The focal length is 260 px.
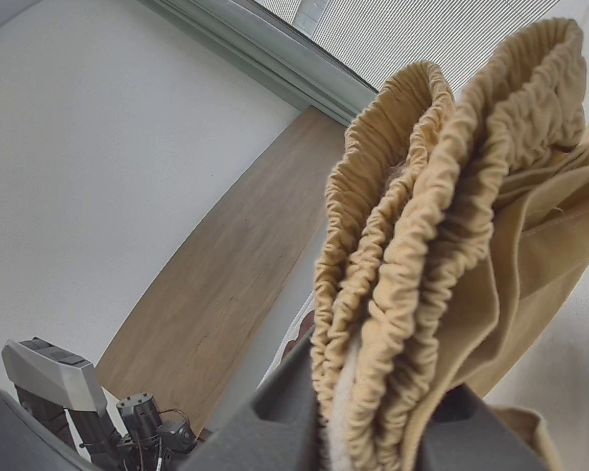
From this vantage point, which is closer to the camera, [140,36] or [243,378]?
[243,378]

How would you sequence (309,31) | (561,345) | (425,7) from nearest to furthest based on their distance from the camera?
(561,345), (425,7), (309,31)

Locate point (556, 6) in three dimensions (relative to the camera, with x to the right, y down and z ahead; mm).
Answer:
(756, -670, 339)

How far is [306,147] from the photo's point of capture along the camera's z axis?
47.83 inches

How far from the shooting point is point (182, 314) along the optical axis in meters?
0.906

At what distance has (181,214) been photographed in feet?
3.539

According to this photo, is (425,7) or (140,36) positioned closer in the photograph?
(425,7)

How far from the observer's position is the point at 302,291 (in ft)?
3.354

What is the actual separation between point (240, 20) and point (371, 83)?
73.5 cm

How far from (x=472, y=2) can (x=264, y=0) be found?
1049 millimetres

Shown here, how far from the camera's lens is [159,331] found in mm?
875

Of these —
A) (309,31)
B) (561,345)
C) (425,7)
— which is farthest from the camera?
(309,31)

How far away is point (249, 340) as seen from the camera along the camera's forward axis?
928 mm

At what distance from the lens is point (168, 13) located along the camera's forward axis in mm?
1232

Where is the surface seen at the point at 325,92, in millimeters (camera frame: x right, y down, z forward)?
(127, -682, 1150)

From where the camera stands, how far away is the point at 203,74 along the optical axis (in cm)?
127.1

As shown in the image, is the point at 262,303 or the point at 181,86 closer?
the point at 262,303

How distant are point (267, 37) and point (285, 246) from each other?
0.973 meters

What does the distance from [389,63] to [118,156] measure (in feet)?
4.206

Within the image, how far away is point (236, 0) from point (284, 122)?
74.1 centimetres

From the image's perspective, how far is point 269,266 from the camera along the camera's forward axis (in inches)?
40.22

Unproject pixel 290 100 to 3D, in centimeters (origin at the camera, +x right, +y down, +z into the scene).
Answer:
(-4.7, -72.1, 133.4)

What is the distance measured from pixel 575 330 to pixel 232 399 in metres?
0.954
